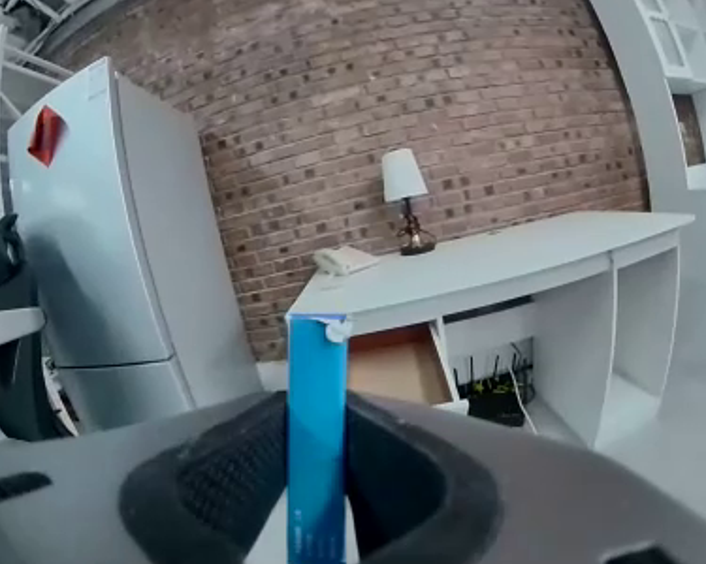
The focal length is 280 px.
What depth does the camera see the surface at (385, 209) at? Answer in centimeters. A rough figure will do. 113 centimeters
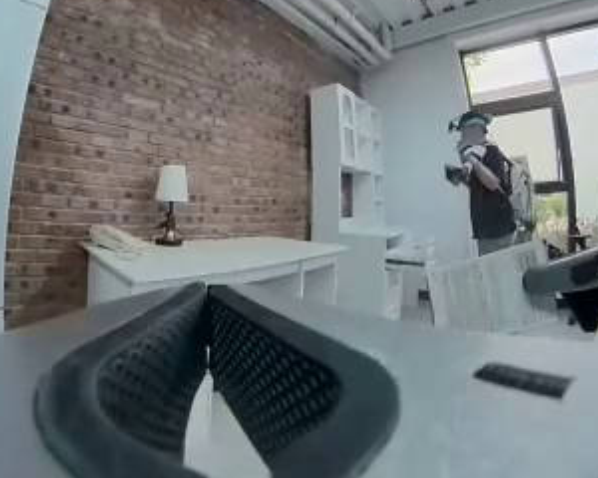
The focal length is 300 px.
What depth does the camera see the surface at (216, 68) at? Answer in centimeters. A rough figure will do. 155 centimeters
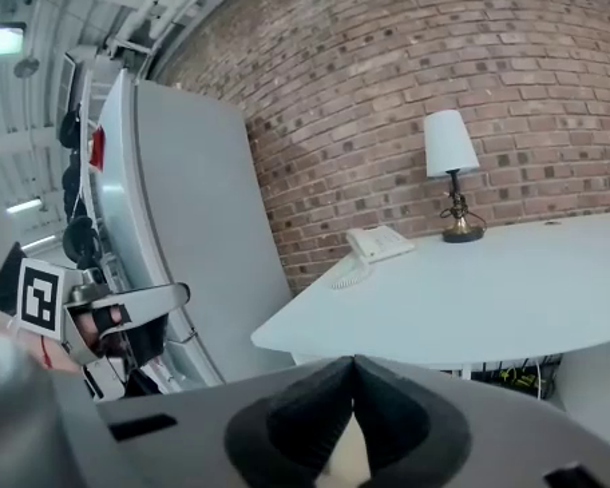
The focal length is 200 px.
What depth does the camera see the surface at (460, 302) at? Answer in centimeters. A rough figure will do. 23 centimeters
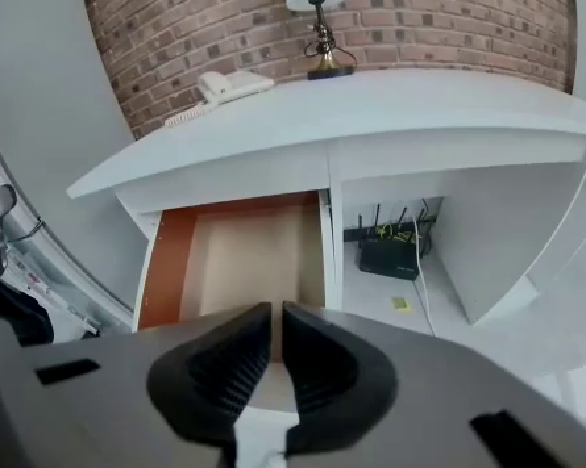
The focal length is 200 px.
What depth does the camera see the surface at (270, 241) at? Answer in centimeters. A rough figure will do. 36 centimeters
